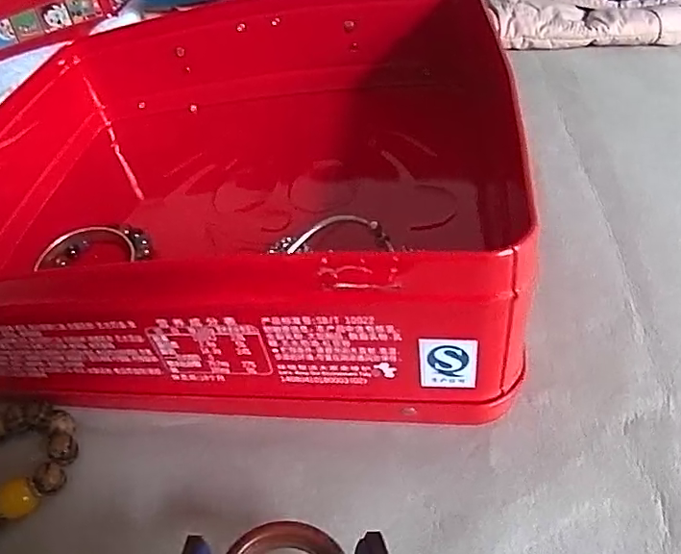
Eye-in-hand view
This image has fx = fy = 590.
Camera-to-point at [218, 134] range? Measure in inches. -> 13.1
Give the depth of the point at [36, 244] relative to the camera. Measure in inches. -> 11.3
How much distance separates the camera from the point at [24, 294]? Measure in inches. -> 6.2
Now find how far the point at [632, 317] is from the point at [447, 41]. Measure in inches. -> 7.6
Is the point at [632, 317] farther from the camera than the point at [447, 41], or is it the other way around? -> point at [447, 41]
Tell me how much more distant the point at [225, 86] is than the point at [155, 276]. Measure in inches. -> 8.2
